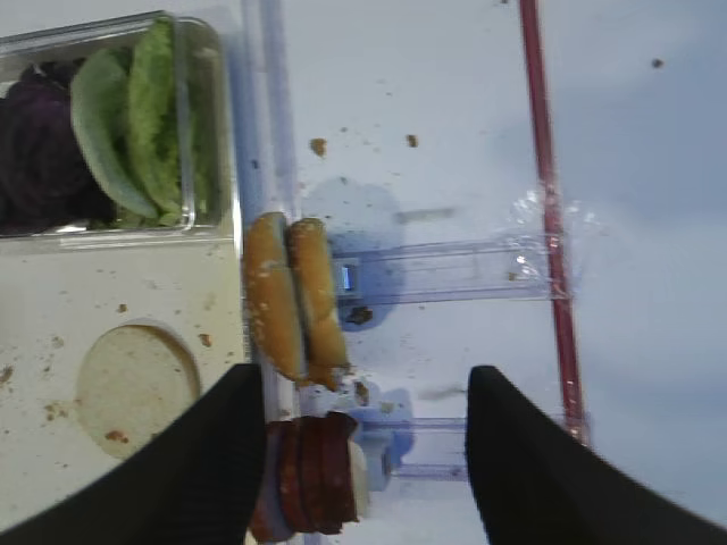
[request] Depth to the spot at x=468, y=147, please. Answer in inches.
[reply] 13.6 in
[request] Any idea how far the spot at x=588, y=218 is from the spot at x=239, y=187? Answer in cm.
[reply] 22.3 cm
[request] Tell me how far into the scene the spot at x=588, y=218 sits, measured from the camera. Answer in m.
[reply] 0.328 m
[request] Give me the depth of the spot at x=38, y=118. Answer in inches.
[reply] 14.3 in
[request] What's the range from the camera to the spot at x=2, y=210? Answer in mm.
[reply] 403 mm
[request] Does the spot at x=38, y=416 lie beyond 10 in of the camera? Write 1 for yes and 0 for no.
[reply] 1
